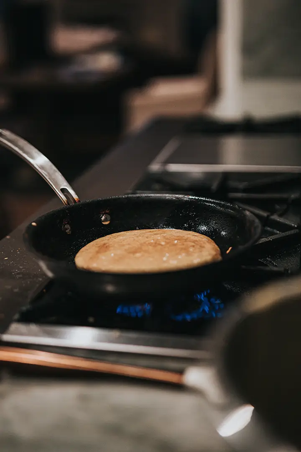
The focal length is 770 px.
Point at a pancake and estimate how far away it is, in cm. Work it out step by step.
Location: (148, 252)
Endpoints: (76, 256), (218, 248)
Size in pixels = sqrt((218 - 76)^2 + (256 - 248)^2) = 142 px
Actual size ≈ 15.4 cm
Distance from the camera = focal length * actual size / size in pixels = 770 * 15.4 / 142 = 83.5 cm
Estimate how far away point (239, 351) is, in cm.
63.0
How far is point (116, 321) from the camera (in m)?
0.740
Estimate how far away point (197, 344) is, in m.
0.700
